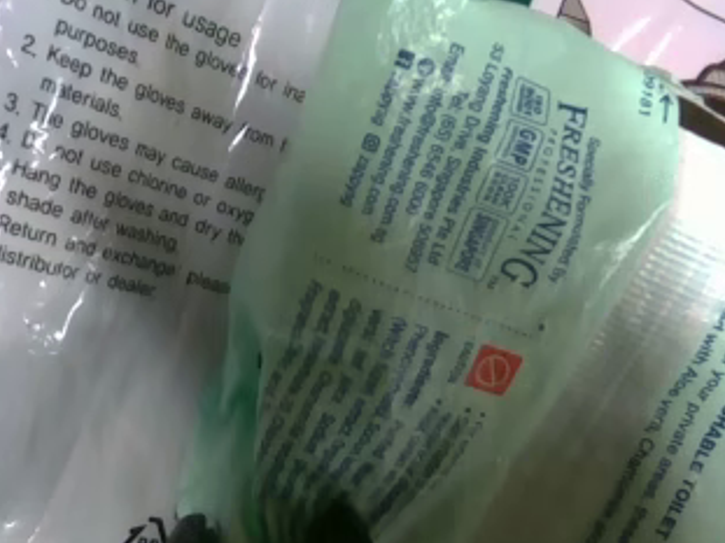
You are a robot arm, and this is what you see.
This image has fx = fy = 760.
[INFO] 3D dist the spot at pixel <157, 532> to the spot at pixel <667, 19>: 4.2 inches
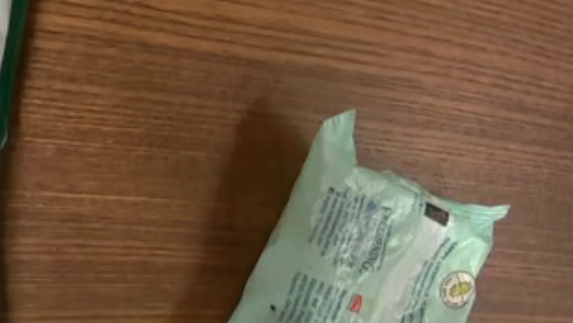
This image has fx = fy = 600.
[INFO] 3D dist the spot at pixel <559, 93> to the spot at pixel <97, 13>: 6.9 inches
